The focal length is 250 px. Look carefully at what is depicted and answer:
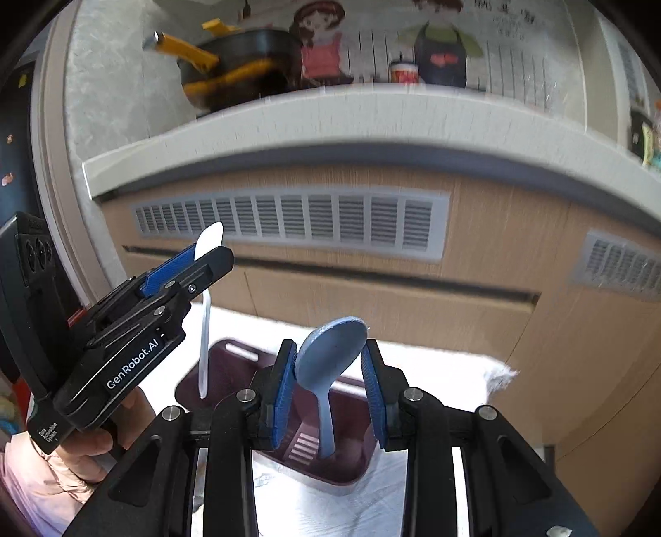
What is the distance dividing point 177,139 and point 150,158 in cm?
8.2

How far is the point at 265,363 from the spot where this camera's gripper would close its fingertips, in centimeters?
12.8

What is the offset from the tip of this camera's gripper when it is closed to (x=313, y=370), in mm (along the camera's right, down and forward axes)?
(-8, 4, -19)

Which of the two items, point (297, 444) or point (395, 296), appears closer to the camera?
point (297, 444)

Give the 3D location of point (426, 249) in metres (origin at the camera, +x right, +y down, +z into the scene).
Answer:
(0.113, -0.036, 0.280)

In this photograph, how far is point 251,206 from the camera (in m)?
0.325

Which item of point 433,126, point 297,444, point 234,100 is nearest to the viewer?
point 433,126

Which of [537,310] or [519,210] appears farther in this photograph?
[537,310]

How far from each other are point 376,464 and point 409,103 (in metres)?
0.364

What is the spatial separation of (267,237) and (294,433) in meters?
0.259

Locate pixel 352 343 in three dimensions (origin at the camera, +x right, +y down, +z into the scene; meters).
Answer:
(0.011, 0.030, 0.117)

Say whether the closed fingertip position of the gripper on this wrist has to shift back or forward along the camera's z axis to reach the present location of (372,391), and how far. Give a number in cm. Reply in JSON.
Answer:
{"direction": "back", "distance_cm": 3.6}

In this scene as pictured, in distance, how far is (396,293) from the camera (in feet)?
1.080

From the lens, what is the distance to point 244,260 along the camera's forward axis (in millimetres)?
400

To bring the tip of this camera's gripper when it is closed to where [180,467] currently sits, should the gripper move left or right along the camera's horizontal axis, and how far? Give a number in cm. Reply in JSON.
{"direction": "left", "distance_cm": 4.3}

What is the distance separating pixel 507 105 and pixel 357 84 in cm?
66.5

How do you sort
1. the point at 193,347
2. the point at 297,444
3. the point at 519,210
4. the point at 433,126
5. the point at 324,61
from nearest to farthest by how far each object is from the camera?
1. the point at 433,126
2. the point at 519,210
3. the point at 297,444
4. the point at 193,347
5. the point at 324,61

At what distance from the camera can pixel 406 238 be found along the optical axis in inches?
11.08

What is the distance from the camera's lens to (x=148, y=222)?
0.423m

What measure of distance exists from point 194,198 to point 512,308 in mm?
494

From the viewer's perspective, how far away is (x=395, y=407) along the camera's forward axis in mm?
76

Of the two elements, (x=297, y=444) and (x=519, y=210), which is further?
(x=297, y=444)

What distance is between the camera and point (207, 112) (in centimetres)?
47.0

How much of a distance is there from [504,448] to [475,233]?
24.9 cm

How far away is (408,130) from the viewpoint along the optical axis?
0.638 feet

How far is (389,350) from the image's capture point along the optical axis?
36.5cm

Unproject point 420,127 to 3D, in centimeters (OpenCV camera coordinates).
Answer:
(8.2, -13.8, 18.8)
